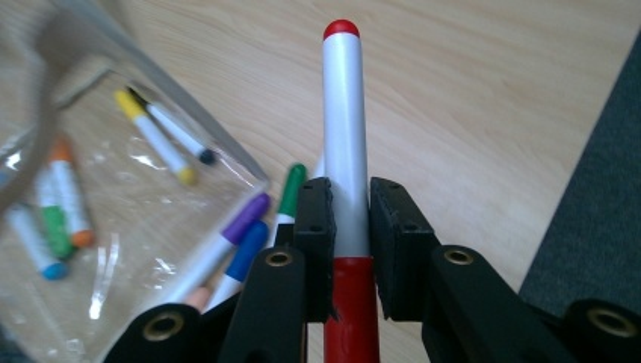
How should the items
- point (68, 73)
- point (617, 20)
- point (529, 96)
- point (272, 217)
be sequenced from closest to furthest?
point (68, 73) → point (272, 217) → point (529, 96) → point (617, 20)

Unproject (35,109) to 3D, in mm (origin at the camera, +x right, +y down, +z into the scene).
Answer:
(-119, -30, 136)

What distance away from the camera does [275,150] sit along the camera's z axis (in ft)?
0.983

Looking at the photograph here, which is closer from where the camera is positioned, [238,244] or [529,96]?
[238,244]

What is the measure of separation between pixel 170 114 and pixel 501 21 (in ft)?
1.117

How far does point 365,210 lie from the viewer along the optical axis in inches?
4.56

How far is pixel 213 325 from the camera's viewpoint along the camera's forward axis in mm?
66

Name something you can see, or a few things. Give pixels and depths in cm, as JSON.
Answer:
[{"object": "red-and-white marker", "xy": [345, 136], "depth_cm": 12.2}, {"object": "pouch", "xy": [91, 152], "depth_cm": 32.0}]

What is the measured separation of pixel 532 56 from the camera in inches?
12.21

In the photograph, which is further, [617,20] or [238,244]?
[617,20]

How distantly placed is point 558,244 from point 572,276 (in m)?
0.083

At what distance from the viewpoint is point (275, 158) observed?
0.297 meters

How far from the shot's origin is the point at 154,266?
26.8 cm

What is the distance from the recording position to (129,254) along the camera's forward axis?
274 millimetres

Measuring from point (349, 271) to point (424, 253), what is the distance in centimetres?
2.8

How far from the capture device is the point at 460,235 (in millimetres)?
252

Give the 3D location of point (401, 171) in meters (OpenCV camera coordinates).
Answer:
(0.069, -0.008, 0.278)

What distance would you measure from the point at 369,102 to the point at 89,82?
0.997 ft
